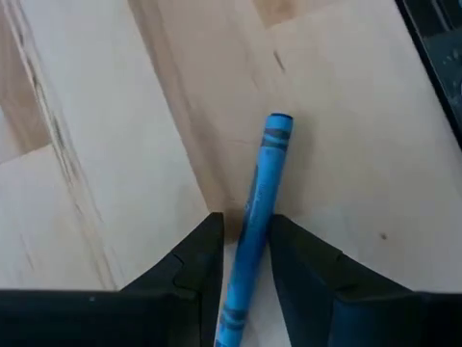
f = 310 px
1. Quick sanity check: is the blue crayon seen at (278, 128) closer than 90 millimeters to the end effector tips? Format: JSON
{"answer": true}
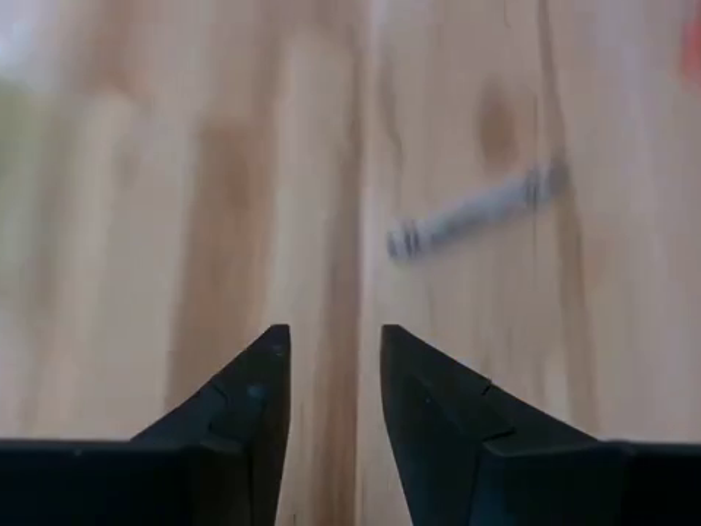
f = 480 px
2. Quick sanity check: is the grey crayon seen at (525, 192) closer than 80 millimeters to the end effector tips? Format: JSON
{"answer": false}
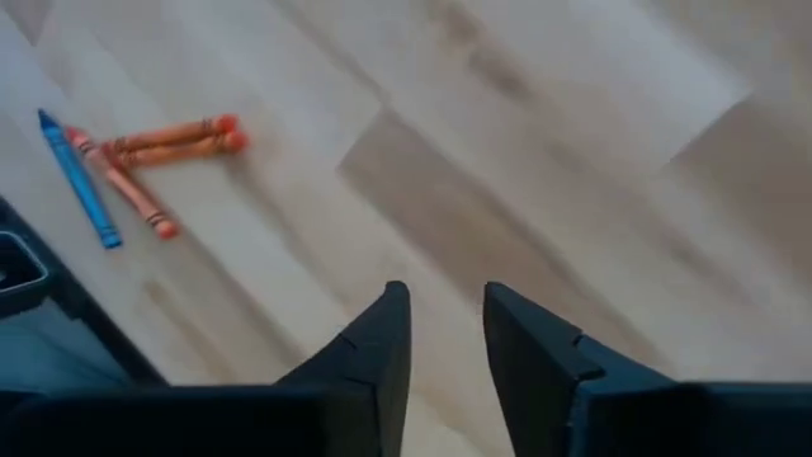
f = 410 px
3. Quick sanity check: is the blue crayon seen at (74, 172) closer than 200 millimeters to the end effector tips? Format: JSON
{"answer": false}
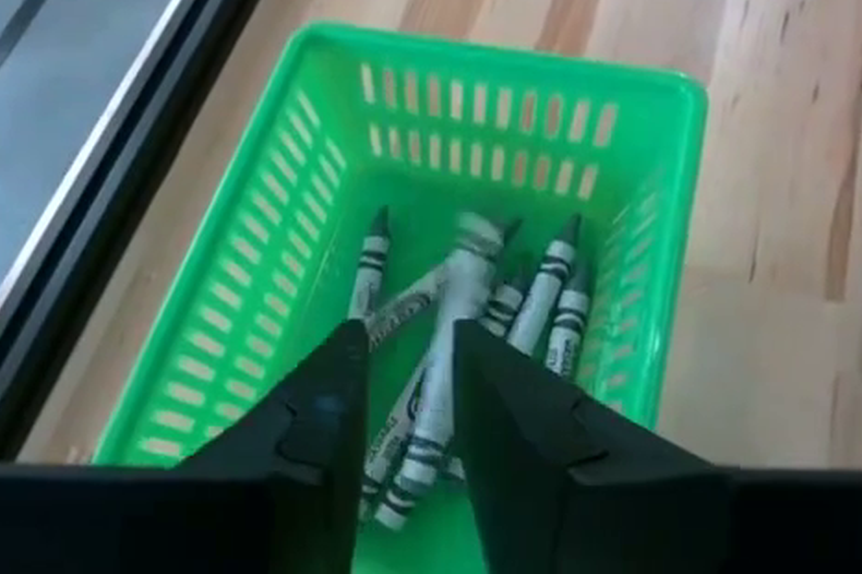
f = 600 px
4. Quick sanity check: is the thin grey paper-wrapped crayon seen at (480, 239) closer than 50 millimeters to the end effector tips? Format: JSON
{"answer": false}
